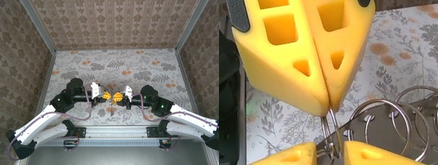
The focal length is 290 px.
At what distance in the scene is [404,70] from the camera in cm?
54.7

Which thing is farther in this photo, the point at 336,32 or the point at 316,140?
the point at 316,140

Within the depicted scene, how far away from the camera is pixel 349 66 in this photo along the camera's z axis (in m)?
0.096

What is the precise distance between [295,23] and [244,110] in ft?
1.357

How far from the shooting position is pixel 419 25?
0.656m

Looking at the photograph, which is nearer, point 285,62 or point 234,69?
point 285,62

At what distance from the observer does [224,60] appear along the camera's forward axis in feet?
1.255

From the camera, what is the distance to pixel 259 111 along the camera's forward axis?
1.576 feet

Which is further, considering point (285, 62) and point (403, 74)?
point (403, 74)

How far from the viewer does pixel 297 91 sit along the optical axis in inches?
3.76

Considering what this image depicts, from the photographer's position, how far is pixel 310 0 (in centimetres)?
9.6

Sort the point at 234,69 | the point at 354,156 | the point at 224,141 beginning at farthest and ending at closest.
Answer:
1. the point at 224,141
2. the point at 234,69
3. the point at 354,156

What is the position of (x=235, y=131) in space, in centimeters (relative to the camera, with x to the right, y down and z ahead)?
(-14.0, 7.2, 44.2)

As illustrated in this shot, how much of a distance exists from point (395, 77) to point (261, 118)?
247 millimetres

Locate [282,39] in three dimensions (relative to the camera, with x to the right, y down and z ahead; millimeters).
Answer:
(-16, -15, 101)

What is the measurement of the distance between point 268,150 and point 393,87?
23.6 cm

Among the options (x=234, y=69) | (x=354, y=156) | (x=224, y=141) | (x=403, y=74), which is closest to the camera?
(x=354, y=156)

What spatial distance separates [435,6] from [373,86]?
0.344 metres

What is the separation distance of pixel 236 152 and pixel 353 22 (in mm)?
369

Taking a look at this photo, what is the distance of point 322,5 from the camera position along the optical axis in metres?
0.097

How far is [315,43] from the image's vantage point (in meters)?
0.095

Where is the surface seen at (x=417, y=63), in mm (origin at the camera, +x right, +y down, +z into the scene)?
(174, -37, 558)

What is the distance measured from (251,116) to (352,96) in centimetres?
17.2
